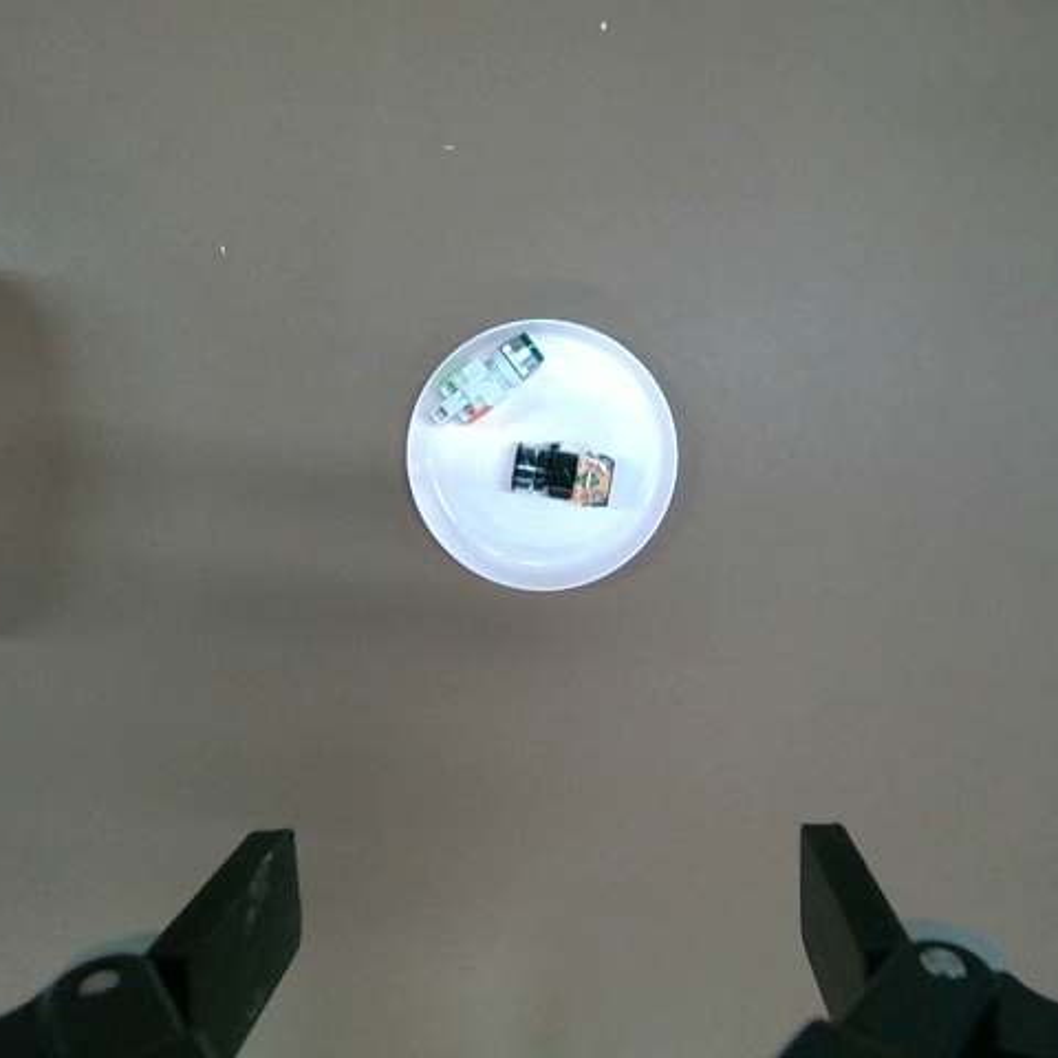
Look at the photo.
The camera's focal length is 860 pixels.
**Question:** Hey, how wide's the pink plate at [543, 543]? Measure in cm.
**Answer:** Around 18.5 cm.

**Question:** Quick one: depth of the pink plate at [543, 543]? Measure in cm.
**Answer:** Around 60.3 cm.

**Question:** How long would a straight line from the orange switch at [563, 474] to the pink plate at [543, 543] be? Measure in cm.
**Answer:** Around 5.4 cm.

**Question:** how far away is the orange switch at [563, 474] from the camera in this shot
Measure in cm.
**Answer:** Around 57.9 cm.

